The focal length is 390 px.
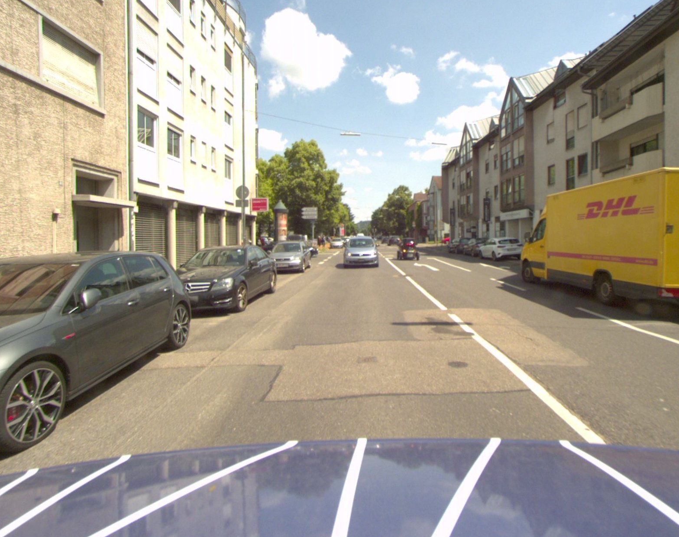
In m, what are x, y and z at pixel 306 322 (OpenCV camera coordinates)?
(-0.61, 1.04, 7.96)

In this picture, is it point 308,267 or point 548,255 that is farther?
point 308,267

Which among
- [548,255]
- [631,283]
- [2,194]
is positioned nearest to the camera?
[631,283]

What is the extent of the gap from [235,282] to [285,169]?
145 feet

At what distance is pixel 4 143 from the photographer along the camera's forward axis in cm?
796

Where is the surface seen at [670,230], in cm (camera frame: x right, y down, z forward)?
(564, -64, 634)

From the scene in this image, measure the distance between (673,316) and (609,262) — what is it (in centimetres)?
171

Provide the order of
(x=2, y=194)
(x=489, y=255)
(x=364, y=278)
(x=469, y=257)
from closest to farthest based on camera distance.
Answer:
(x=2, y=194) → (x=364, y=278) → (x=489, y=255) → (x=469, y=257)

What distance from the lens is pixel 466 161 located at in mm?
41243

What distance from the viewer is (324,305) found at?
9.82 m

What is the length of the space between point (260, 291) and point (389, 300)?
328cm

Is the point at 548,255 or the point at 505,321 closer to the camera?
the point at 505,321

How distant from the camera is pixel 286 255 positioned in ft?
58.2

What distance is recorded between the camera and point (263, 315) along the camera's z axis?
8.76 metres

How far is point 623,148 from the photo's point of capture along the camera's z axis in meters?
19.3

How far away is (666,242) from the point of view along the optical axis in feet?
20.8

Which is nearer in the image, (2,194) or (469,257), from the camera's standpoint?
(2,194)

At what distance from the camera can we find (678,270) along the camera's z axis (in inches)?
252

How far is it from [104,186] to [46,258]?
2.91 metres

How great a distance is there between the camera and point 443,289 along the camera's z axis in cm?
1171

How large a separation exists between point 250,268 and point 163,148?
23.5ft

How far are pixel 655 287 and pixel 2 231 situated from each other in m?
12.1

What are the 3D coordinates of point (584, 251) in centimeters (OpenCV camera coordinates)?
(577, -40, 890)
